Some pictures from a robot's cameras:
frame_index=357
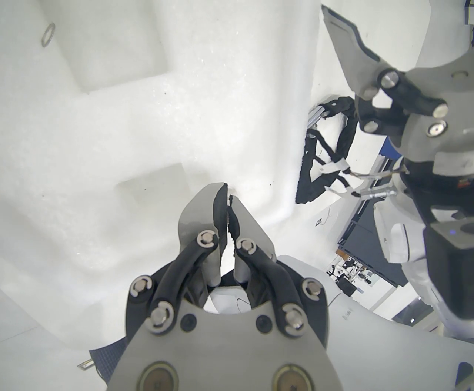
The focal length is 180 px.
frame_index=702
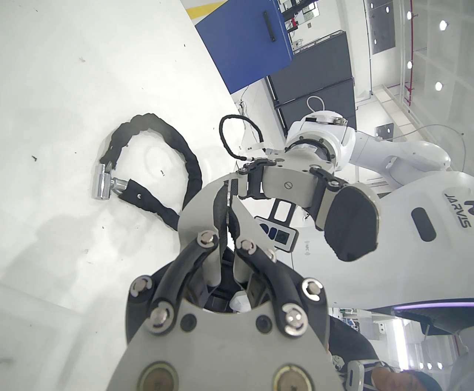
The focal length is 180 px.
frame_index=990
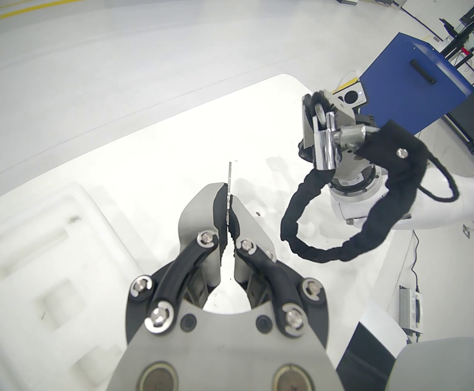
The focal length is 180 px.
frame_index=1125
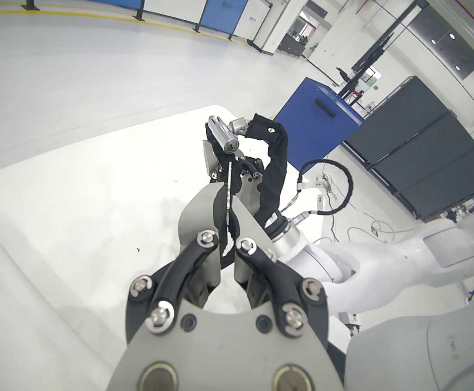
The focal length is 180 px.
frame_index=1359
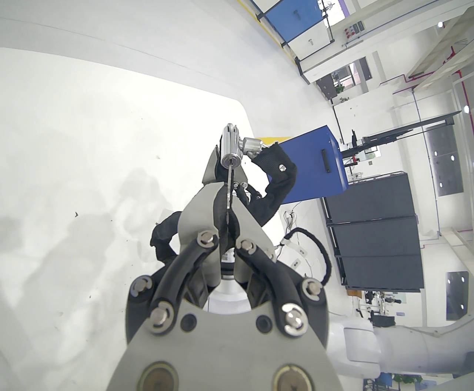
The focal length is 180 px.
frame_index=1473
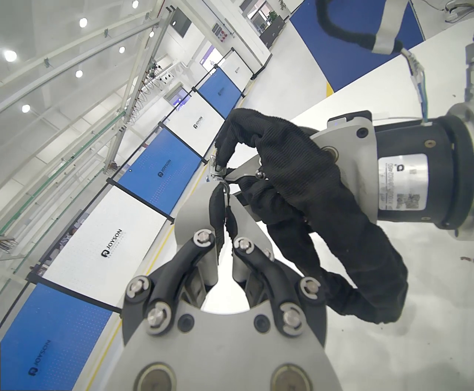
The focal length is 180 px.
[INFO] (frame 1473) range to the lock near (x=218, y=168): 6.7 in.
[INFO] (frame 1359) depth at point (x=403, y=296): 168.1 in.
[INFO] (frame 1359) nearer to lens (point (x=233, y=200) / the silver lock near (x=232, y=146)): Point (x=233, y=200).
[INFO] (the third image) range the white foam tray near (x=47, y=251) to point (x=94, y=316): 4.3 in.
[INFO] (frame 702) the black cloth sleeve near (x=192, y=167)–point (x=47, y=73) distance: 10.4 in.
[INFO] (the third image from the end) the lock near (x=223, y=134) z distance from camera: 7.2 in.
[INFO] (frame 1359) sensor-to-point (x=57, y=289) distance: 7.9 in.
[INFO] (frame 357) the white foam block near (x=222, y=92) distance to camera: 6.7 in.
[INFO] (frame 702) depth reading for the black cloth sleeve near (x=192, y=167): 15.6 in.
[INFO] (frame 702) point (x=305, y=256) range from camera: 17.0 in.
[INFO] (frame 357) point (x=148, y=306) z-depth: 2.6 in.
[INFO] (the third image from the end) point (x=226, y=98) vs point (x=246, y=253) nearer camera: Point (x=246, y=253).
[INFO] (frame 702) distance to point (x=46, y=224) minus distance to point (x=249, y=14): -25.0 in.
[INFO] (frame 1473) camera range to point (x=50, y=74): 118.4 in.
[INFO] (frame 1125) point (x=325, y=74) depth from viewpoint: 209.1 in.
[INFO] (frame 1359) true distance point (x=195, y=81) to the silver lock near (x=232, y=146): 65.5 in.
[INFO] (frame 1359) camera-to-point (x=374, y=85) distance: 192.2 in.
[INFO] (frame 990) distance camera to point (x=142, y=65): 53.4 in.
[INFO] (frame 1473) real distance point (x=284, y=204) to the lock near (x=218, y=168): 3.1 in.
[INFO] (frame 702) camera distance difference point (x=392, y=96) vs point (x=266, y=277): 208.9 in.
